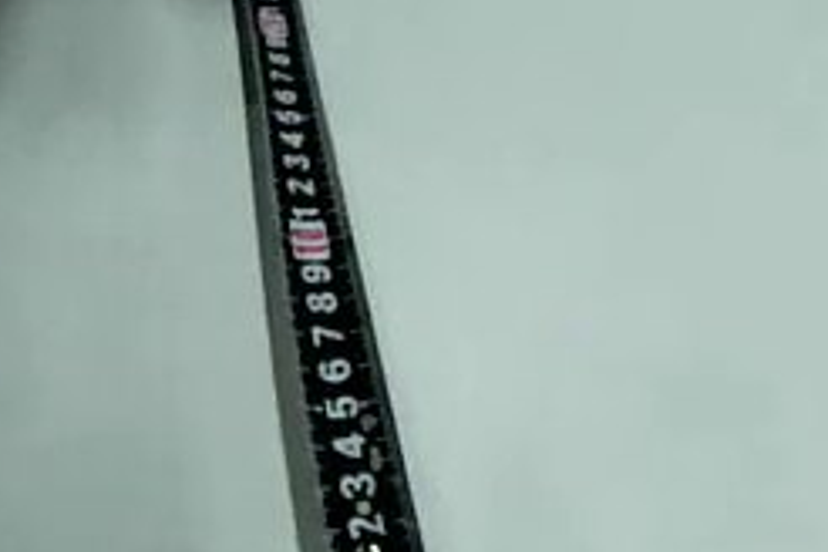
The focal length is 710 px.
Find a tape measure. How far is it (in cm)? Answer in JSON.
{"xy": [358, 530], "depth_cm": 15.0}
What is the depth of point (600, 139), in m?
0.229
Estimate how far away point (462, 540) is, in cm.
16.2
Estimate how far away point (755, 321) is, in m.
0.195
